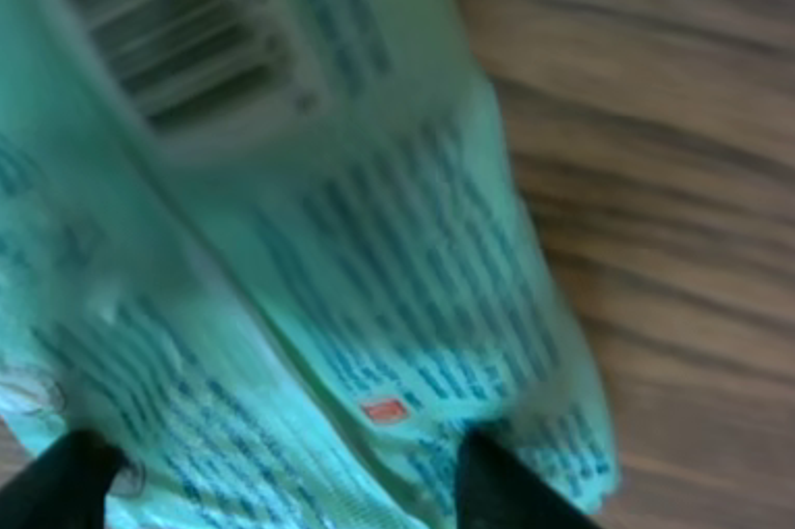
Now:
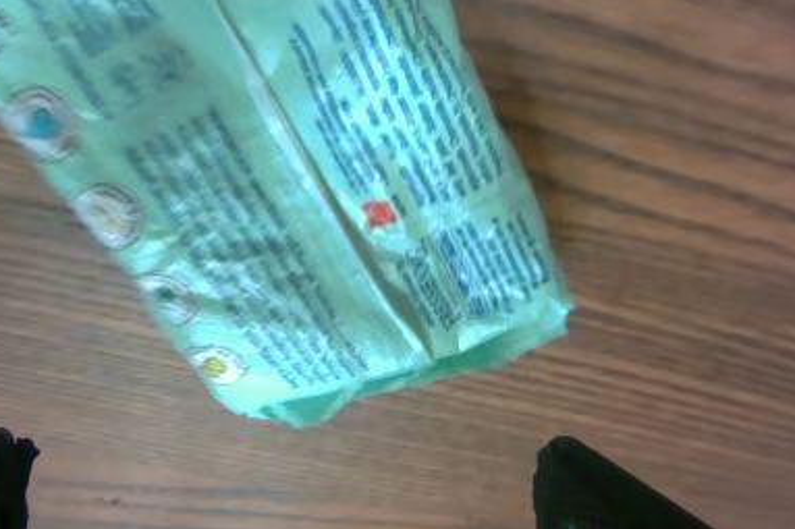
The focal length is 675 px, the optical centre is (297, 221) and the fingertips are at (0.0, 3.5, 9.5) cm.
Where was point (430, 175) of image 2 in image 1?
[461, 376]
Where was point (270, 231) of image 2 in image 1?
[236, 429]
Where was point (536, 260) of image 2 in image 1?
[591, 451]
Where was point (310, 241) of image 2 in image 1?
[290, 437]
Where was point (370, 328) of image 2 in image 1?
[368, 527]
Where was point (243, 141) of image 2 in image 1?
[192, 333]
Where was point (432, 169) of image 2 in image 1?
[465, 371]
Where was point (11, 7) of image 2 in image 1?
out of view
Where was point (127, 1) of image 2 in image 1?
out of view
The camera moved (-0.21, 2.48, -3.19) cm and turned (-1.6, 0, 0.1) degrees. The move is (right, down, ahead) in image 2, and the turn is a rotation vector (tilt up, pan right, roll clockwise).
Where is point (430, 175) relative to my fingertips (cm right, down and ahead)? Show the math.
In image 1: (461, 376)
Lens distortion: small
Without the rotation = (461, 376) rotated by (1.6, 0, -0.1) degrees = (460, 356)
Parallax in y = 356 − 175 = 181 px
Pixels from centre = 356 − 221 = 135 px
Depth = (focal length × move down − pixels from centre × move ahead) / parallax = (675 × 2.48 − 135 × (-3.19)) / 181 = (1674 − (-430.65)) / 181 = 2104.65 / 181 = 11.6 cm
Right of the camera = (x − centre x) × depth / focal length = (430 − 297) × 11.6 / 675 = 2.3 cm
Down from the camera = (y − centre y) × depth / focal length = (175 − 221) × 11.6 / 675 = -0.8 cm
From the fingertips = (right, down, depth) − fingertips = (2.3, -0.8, 11.6) − (0.0, 3.5, 9.5) = (2.3, -4.3, 2.1) cm
Is that point where the fingertips would close? no
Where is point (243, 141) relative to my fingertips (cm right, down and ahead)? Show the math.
In image 1: (192, 333)
Lens distortion: small
Without the rotation = (192, 333) rotated by (1.6, 0, -0.1) degrees = (193, 314)
Parallax in y = 314 − 141 = 173 px
Pixels from centre = 314 − 221 = 93 px
Depth = (focal length × move down − pixels from centre × move ahead) / parallax = (675 × 2.48 − 93 × (-3.19)) / 173 = (1674 − (-296.67)) / 173 = 1970.67 / 173 = 11.4 cm
Right of the camera = (x − centre x) × depth / focal length = (243 − 297) × 11.4 / 675 = -0.9 cm
Down from the camera = (y − centre y) × depth / focal length = (141 − 221) × 11.4 / 675 = -1.4 cm
From the fingertips = (right, down, depth) − fingertips = (-0.9, -1.4, 11.4) − (0.0, 3.5, 9.5) = (-0.9, -4.9, 1.9) cm
Is that point where the fingertips would close? no
